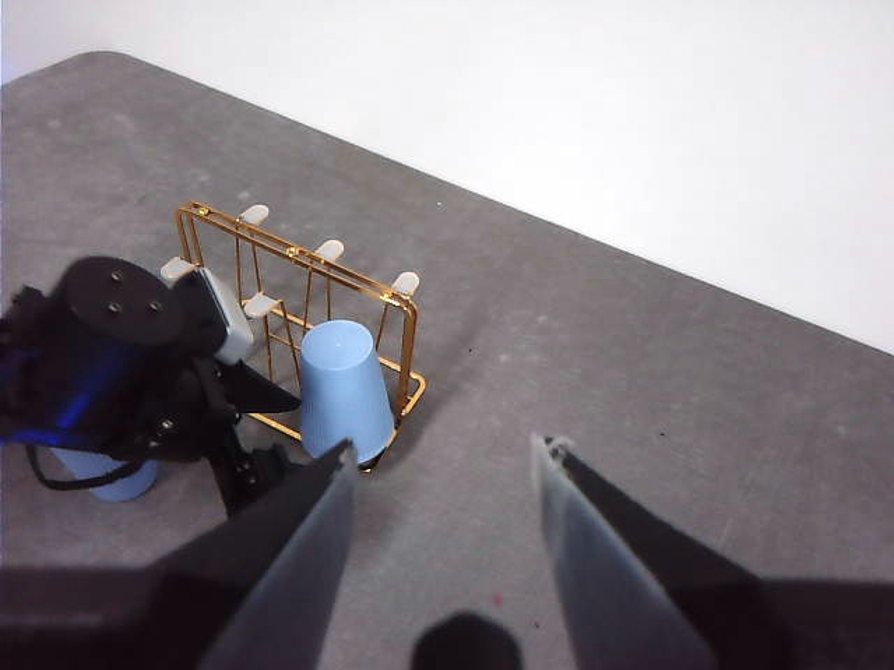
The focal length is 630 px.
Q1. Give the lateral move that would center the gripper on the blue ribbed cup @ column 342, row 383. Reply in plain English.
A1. Something like 8.7 cm left.

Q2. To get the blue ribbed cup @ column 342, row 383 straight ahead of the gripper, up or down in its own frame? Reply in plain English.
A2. Move down.

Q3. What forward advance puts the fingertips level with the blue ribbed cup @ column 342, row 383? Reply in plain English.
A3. About 31.9 cm.

